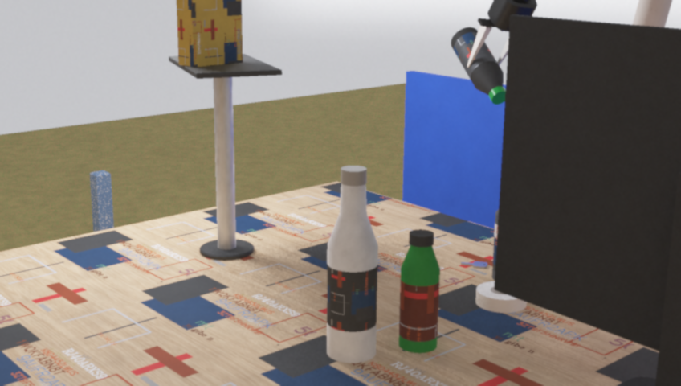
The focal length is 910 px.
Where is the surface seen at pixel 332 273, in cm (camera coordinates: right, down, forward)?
(-1.0, 9.5, 107.3)

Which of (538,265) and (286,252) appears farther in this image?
(286,252)

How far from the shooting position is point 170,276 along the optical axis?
1.36 metres

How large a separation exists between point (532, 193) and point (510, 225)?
2.05 inches

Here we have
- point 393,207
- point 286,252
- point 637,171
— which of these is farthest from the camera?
point 393,207

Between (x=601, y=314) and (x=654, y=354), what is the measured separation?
0.639 feet

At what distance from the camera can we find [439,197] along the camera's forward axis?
198.5cm

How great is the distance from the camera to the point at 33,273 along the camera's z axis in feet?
4.49

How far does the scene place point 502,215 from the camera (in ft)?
3.47

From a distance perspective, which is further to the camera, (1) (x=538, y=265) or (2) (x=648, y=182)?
(1) (x=538, y=265)

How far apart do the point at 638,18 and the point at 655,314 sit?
45.7cm

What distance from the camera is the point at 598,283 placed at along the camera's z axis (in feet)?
3.18

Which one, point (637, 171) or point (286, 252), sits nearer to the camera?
point (637, 171)

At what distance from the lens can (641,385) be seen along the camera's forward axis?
1020 millimetres

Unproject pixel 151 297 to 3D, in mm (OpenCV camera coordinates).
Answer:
(-265, 147, 1282)

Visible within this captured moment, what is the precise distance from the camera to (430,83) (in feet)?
6.40

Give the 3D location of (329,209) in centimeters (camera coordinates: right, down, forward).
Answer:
(-2.0, 3.1, 171.3)

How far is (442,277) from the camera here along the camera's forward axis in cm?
137.3

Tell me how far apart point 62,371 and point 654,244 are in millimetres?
673

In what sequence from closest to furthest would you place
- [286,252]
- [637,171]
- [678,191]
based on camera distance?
1. [678,191]
2. [637,171]
3. [286,252]

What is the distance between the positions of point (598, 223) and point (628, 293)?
78 millimetres

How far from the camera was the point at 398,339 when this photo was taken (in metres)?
1.16

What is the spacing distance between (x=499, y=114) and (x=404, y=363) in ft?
2.79
